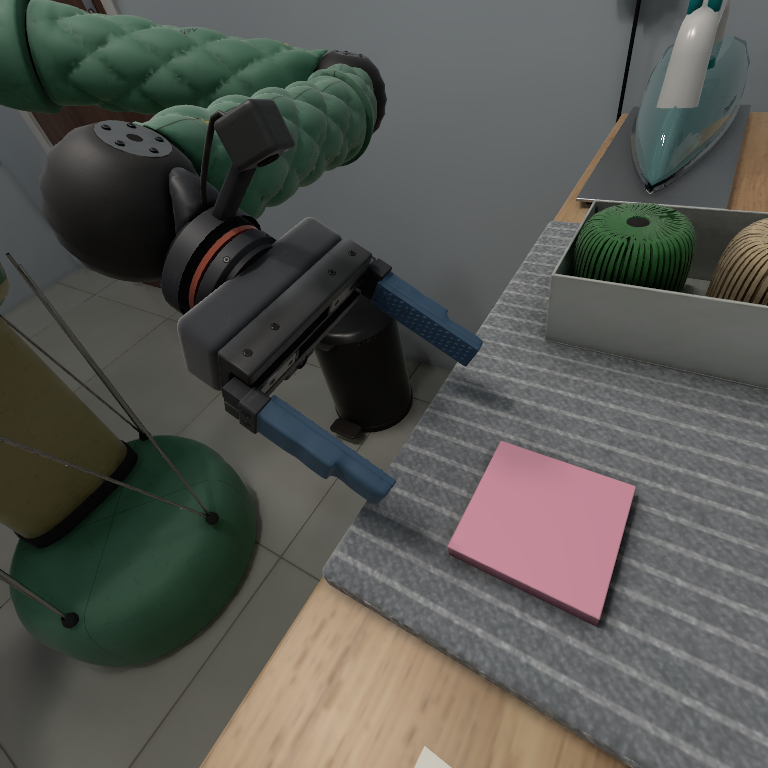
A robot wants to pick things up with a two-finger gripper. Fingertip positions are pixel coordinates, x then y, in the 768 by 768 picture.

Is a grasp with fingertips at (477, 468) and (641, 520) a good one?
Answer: Yes

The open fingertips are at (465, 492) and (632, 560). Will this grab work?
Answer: Yes

